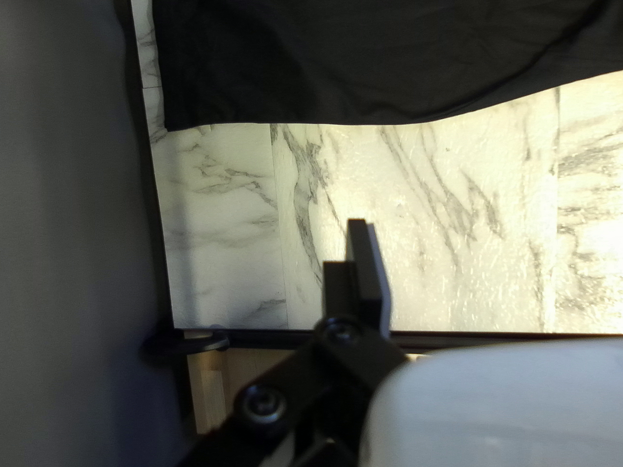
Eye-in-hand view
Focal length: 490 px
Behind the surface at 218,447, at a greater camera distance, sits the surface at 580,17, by 39.4 cm.
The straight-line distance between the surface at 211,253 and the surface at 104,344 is 16.3 cm.
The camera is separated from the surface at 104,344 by 55.5 cm.
